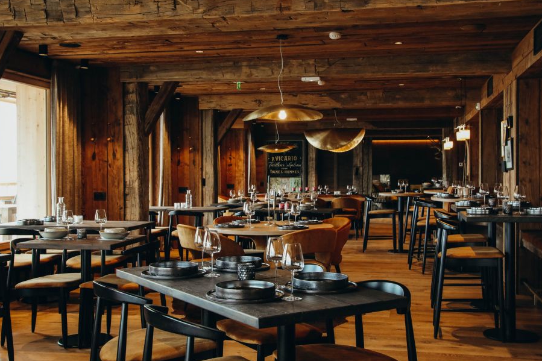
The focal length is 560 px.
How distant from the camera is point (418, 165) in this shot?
1902 cm

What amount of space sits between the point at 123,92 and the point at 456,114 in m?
9.04

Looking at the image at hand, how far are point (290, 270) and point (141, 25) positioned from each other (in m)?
3.56

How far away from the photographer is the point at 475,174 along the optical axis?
11963mm

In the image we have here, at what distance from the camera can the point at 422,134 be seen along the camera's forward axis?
17.4m

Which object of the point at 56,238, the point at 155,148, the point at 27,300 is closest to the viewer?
the point at 56,238

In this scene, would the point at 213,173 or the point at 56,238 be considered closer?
the point at 56,238

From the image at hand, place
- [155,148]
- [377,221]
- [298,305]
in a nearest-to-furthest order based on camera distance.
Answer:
1. [298,305]
2. [155,148]
3. [377,221]

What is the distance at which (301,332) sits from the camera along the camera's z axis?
9.76 ft

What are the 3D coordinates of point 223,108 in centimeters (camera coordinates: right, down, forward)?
(-95, -145, 1127)

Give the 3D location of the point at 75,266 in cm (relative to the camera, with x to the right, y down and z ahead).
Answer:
(-178, 78, 514)

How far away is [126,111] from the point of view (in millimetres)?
8129

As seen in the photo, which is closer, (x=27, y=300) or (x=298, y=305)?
(x=298, y=305)

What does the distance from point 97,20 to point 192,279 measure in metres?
3.08

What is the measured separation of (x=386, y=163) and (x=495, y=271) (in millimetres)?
14498

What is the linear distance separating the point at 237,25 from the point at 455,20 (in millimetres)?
2306

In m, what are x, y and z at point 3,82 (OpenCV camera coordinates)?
(-3.24, -1.19, 6.85)

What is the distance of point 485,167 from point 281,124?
8.11m

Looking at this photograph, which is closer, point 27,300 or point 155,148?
point 27,300

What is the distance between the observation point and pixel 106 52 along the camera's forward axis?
7212 mm

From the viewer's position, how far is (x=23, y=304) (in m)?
5.74

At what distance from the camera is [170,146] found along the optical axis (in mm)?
10948

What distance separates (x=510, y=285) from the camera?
4451 mm
